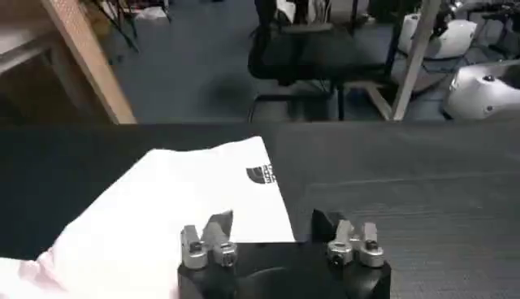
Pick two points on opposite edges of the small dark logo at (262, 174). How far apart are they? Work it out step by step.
Real span ≈ 2.4 cm
Endpoints: (249, 177), (273, 173)
Span in pixels = sqrt((273 - 249)^2 + (177 - 173)^2) = 24 px
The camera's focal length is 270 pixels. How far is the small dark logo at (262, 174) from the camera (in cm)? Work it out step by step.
Distance = focal length * real span / span in pixels = 270 * 2.4 / 24 = 27.0 cm
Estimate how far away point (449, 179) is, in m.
0.245
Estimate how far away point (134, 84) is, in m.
2.357
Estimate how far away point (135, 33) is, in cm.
328.8
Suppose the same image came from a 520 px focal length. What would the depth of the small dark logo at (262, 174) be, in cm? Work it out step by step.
Distance = focal length * real span / span in pixels = 520 * 2.4 / 24 = 52.0 cm
